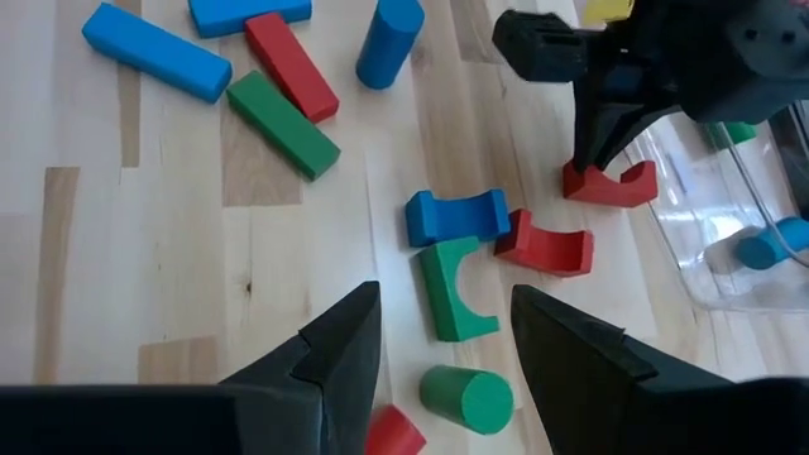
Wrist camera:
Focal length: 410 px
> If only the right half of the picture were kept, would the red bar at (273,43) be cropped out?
yes
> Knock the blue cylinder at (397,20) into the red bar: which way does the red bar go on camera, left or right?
left
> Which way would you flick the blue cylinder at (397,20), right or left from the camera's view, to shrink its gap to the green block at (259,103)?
left
